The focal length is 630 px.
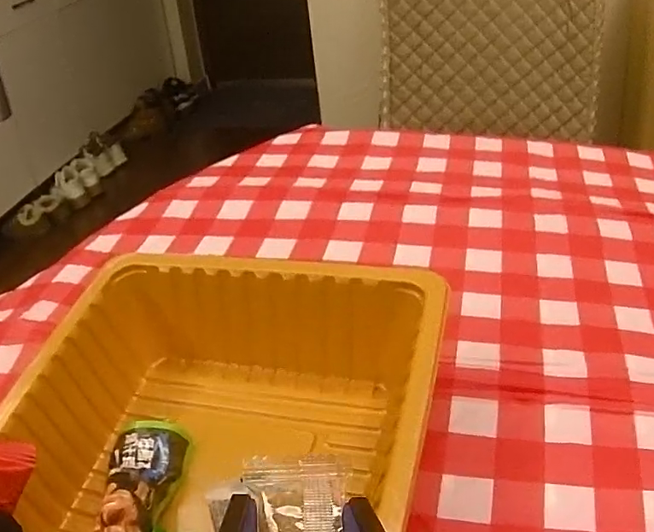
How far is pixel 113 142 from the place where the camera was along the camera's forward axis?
8.591 feet

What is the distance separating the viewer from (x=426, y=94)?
1223 millimetres

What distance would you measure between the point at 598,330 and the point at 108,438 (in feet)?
1.067

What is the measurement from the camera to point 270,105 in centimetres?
301.9

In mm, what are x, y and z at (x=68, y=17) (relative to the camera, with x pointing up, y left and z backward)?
(1057, 1036, -2346)

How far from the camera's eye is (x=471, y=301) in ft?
1.446

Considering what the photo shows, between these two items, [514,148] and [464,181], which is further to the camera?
[514,148]

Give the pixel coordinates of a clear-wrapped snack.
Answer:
(301, 512)

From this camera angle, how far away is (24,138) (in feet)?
7.249

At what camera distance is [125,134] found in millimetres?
2740

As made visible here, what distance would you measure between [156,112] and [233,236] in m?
2.547

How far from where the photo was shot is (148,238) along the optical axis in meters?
0.555

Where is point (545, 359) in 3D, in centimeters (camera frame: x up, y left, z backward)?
(-5.6, -13.9, -38.4)

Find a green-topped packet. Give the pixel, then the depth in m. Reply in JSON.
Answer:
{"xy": [143, 478], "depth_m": 0.301}

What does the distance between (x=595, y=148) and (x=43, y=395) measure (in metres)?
0.585

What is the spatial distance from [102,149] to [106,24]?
0.597 meters

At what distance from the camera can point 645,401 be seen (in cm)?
34.6

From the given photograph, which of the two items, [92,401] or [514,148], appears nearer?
[92,401]

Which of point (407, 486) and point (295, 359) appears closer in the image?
point (407, 486)
